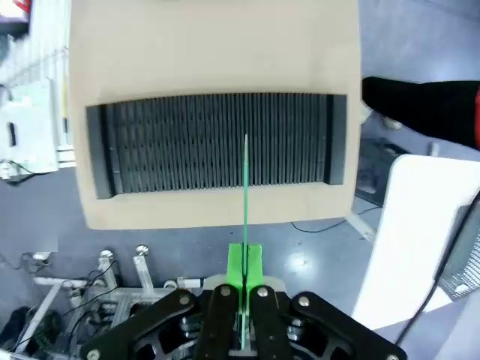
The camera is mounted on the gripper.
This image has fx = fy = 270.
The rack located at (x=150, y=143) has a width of 7 inches.
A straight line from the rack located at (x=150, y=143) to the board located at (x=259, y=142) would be 8 inches long.
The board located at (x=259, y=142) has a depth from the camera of 19 inches.
